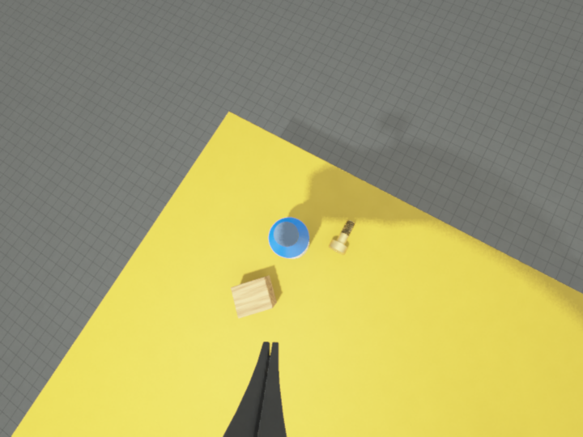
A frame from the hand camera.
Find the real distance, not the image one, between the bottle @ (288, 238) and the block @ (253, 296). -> Between the bottle @ (288, 238) and the block @ (253, 296), the distance is 0.130 m.
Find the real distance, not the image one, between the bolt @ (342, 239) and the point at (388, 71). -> Between the bolt @ (342, 239) and the point at (388, 71), the distance is 1.399 m.
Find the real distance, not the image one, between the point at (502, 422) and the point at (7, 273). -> Between the point at (502, 422) and the point at (7, 273), the distance is 2.105 m.
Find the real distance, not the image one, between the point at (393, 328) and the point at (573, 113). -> Between the point at (393, 328) and the point at (573, 113), the distance is 1.741 m.
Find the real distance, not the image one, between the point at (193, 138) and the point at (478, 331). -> Between the point at (193, 138) and the point at (478, 331), the distance is 1.470 m.
